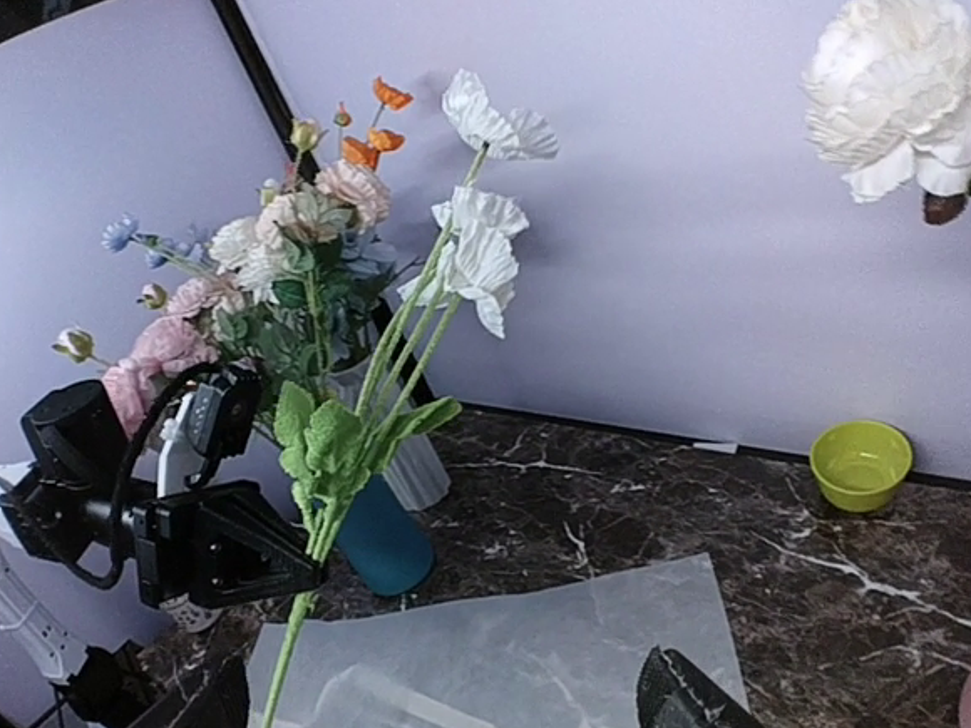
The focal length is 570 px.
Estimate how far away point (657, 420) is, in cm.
74.6
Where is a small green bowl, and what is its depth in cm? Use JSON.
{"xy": [861, 461], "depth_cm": 50.5}
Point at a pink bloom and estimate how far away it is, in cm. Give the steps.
Position in the image: (347, 181)
Opposite edges: (346, 202), (374, 173)
Apparent size = √((374 − 346)² + (202 − 173)²) = 40 px
True size ≈ 3.5 cm
Depth = focal length × true size / apparent size = 570 × 3.5 / 40 = 49.9 cm
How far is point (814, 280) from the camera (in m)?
0.475
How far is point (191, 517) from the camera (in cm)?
30.4
